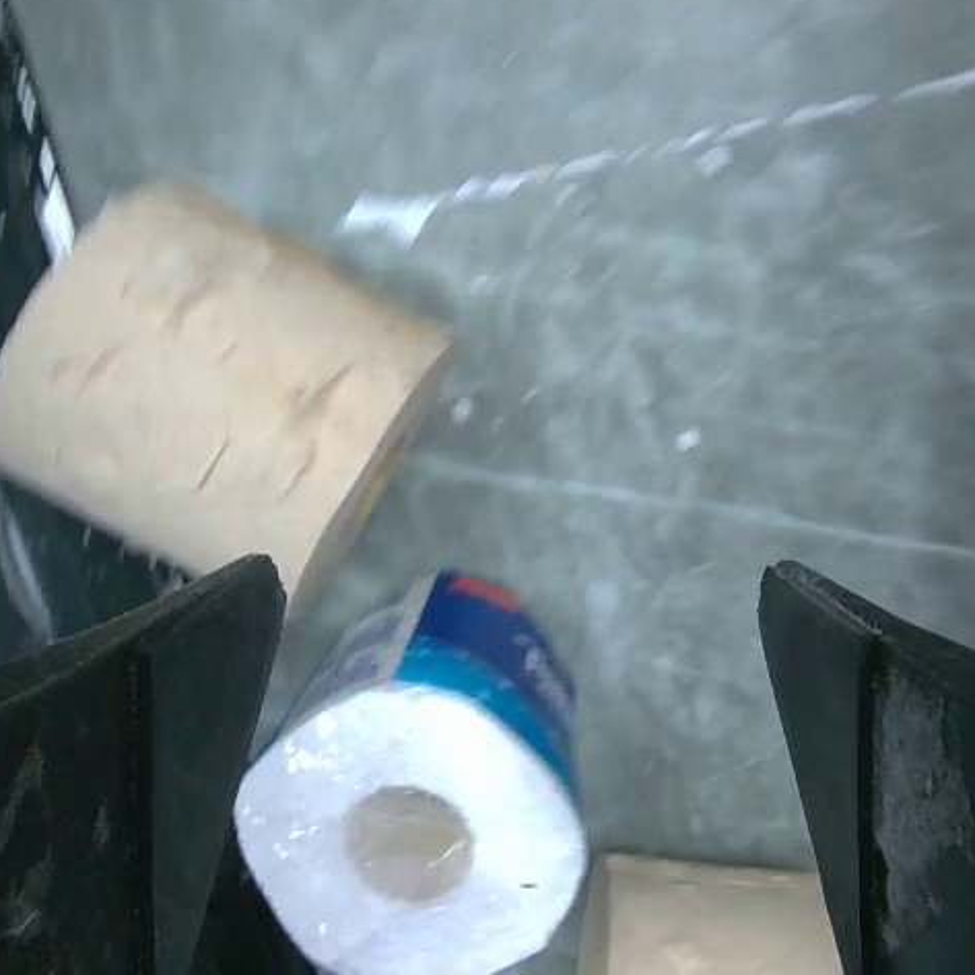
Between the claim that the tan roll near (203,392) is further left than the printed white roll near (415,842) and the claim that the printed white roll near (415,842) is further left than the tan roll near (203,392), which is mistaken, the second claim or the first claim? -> the second claim
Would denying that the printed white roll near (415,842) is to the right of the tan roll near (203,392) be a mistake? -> yes
